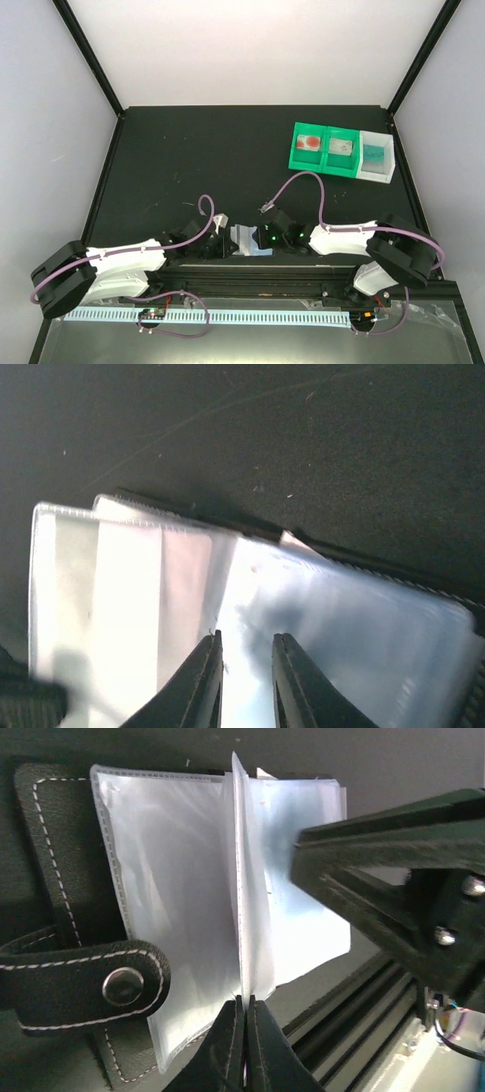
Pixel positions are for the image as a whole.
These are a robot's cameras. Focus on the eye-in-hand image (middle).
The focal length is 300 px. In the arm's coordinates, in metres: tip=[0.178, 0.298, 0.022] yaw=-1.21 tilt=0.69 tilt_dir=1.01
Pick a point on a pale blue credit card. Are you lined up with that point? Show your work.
Pale blue credit card: at (356, 622)
Where the gripper would land if lowered straight down: (253, 647)
Error right in the picture ≈ 0.032 m
Error up in the picture ≈ 0.009 m
Picture right, in the arm's axes = (cos(yaw), sin(yaw)) = (cos(-1.21), sin(-1.21)) = (0.353, -0.936)
Picture up, in the arm's axes = (-sin(yaw), cos(yaw)) = (0.936, 0.353)
Move = error right * picture right + error up * picture up = 0.032 * (0.353, -0.936) + 0.009 * (0.936, 0.353) = (0.020, -0.027) m
New position = tip + move = (0.178, 0.298) + (0.020, -0.027) = (0.198, 0.271) m
Distance to move = sqrt(0.020^2 + (-0.027)^2) = 0.034 m
Lined up (within 0.02 m)? 0.034 >= 0.02, so no
